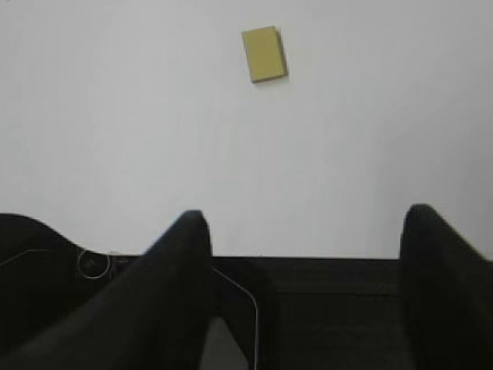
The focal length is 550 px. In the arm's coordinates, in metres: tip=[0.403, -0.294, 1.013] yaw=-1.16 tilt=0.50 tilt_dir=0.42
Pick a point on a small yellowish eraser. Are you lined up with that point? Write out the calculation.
Small yellowish eraser: at (262, 43)
Going straight down, the gripper lands at: (305, 202)
Error right in the picture ~ -0.026 m
Error up in the picture ~ 0.096 m
Picture right, in the arm's axes = (cos(yaw), sin(yaw)) = (cos(-1.16), sin(-1.16)) = (0.399, -0.917)
Picture up, in the arm's axes = (-sin(yaw), cos(yaw)) = (0.917, 0.399)
Move = error right * picture right + error up * picture up = -0.026 * (0.399, -0.917) + 0.096 * (0.917, 0.399) = (0.078, 0.062) m
Goal = tip + move = (0.403, -0.294) + (0.078, 0.062) = (0.481, -0.232) m
Distance to move = sqrt(0.078**2 + 0.062**2) = 0.100 m
Lined up (within 0.02 m)? 0.100 >= 0.02, so no
